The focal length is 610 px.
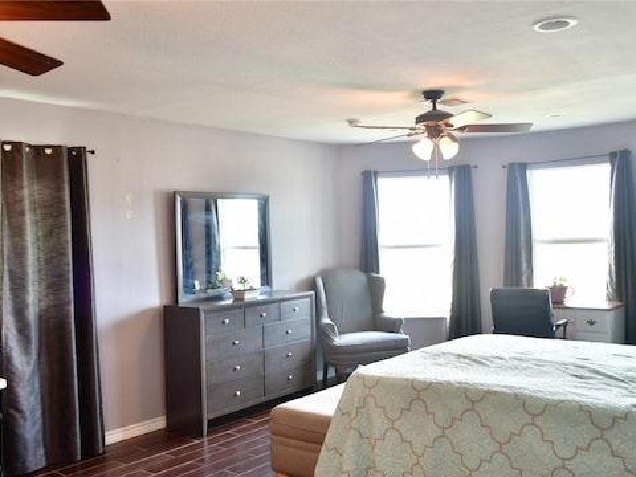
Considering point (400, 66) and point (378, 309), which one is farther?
point (378, 309)

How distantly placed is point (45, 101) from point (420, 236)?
370cm

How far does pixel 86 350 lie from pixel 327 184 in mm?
3020

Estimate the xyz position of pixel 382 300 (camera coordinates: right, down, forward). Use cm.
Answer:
(62, 60, 593)

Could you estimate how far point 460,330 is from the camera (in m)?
5.91

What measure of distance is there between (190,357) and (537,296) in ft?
8.80

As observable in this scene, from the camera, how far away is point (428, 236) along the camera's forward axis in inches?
245

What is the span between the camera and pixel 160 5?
2.42 meters

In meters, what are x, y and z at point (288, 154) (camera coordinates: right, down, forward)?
(-0.28, -0.80, 5.85)

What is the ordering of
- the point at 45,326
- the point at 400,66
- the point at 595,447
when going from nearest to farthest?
the point at 595,447, the point at 400,66, the point at 45,326

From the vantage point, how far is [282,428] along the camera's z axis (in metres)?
3.12

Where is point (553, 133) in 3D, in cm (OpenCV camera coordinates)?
(218, -98, 563)

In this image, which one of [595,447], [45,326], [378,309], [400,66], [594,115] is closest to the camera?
[595,447]

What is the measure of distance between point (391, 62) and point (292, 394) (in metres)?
3.19

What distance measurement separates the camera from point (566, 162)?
5.55 meters

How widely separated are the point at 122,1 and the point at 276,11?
1.96ft

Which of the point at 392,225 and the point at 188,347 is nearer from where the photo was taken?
the point at 188,347

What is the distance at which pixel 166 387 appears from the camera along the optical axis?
4695 millimetres

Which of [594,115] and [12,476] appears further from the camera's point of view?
[594,115]

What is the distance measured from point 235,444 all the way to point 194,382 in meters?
0.56

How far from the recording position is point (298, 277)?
5927 mm

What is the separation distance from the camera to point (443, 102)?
4257mm

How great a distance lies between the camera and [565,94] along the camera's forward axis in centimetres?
416
